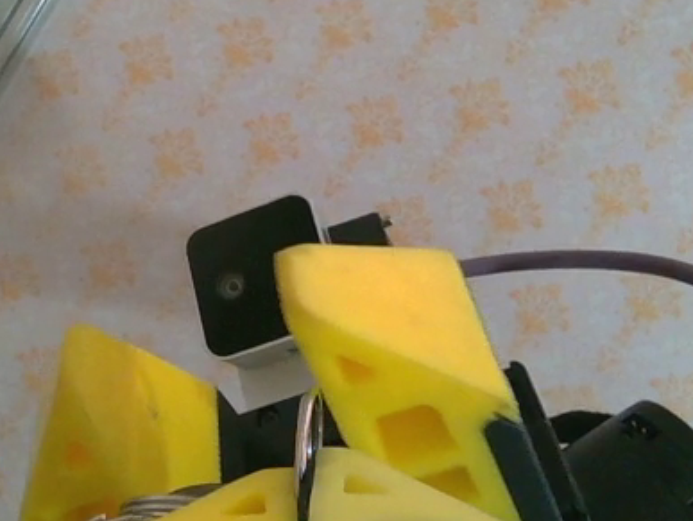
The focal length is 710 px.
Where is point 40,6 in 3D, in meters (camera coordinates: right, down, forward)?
(-0.297, -0.247, 0.651)

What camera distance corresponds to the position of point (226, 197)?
66.5cm

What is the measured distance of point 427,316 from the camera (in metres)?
0.114

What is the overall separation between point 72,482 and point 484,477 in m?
0.070

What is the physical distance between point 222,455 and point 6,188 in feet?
1.979

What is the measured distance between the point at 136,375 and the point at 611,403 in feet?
1.939

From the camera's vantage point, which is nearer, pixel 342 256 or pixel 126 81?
pixel 342 256

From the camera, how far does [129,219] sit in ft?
2.203

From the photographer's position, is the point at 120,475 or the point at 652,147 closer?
the point at 120,475

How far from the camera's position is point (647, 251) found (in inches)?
25.31

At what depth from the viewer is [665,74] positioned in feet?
2.073

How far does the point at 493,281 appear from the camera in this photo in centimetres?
65.2

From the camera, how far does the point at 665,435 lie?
22.3cm

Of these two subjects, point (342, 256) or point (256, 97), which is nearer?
point (342, 256)

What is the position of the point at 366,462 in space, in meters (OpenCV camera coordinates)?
(0.002, 0.026, 0.091)

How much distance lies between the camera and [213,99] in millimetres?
661

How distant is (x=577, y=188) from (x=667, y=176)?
7.7cm

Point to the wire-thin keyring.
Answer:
(308, 439)
